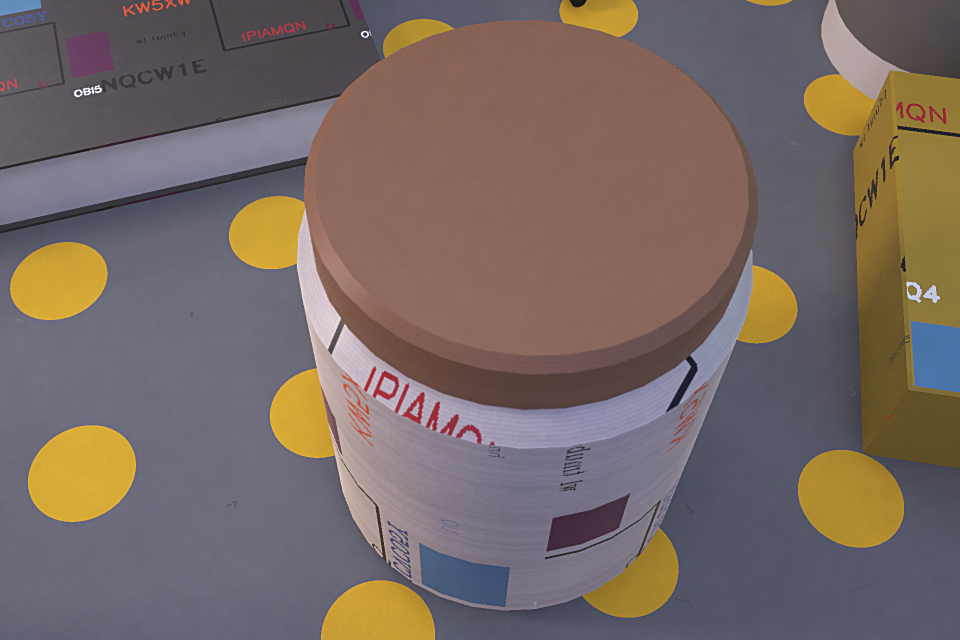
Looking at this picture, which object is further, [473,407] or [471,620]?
[471,620]

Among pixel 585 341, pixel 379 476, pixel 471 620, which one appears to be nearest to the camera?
pixel 585 341

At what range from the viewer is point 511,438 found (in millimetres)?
175

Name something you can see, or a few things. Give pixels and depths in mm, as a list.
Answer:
- jar [521,301]: 166 mm

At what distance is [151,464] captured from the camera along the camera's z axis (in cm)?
26.7

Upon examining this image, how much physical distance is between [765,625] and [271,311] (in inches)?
5.72

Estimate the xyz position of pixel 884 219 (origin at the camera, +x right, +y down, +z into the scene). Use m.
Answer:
(0.103, -0.026, 0.282)

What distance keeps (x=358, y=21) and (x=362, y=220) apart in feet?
0.519

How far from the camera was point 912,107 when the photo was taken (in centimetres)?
28.9

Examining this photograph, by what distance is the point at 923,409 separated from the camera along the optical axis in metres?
0.250

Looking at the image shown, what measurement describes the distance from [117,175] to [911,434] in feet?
0.707

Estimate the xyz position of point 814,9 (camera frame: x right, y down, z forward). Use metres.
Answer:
(0.108, -0.101, 0.358)

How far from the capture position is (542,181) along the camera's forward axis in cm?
17.9

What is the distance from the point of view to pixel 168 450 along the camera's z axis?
26.9 cm

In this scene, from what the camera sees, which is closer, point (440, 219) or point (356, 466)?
point (440, 219)

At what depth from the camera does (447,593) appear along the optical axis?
24.1cm

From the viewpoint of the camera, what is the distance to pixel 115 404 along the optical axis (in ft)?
0.904

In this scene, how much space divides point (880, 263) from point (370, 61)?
146 millimetres
